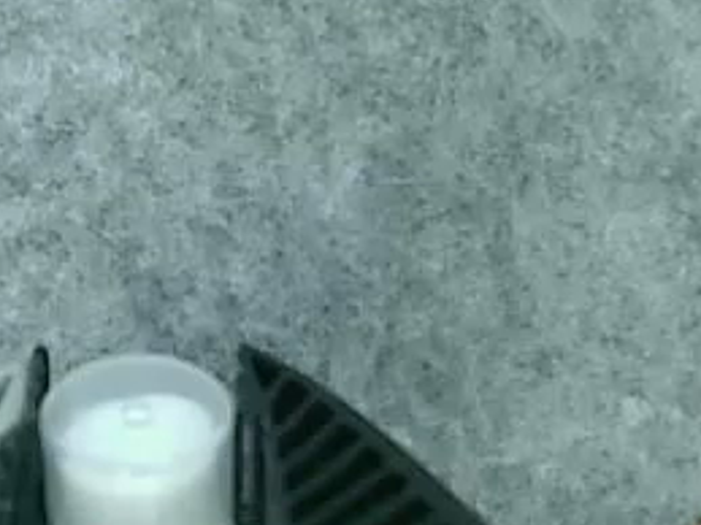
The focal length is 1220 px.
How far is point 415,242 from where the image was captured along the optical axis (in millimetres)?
216

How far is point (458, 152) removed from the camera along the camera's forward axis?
0.721 ft

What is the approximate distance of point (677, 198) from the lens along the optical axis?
0.782ft

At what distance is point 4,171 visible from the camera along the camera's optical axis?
18.9cm

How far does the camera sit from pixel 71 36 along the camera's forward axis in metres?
0.194

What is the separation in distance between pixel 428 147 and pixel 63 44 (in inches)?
2.61

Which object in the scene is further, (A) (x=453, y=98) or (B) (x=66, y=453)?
(A) (x=453, y=98)

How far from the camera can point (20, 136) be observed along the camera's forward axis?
0.625 feet

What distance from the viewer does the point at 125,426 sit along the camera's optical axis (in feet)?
0.433

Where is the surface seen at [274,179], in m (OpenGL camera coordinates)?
(-0.013, 0.014, -0.205)

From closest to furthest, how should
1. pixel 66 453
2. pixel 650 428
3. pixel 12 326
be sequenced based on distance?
pixel 66 453 → pixel 12 326 → pixel 650 428

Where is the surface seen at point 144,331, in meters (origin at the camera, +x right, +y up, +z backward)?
(-0.033, -0.011, -0.196)

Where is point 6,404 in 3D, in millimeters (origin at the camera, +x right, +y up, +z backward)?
(-37, -15, -128)

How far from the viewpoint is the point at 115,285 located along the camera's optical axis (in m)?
0.194

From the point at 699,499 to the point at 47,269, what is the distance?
0.442 feet

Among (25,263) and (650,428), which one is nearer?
(25,263)

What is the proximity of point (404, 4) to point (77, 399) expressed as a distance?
0.355 ft

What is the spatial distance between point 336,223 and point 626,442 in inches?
2.80

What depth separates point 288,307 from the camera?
20.7cm

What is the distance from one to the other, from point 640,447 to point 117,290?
105mm

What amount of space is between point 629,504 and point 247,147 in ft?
0.325

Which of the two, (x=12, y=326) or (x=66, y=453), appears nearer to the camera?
(x=66, y=453)

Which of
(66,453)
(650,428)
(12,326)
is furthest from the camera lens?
(650,428)
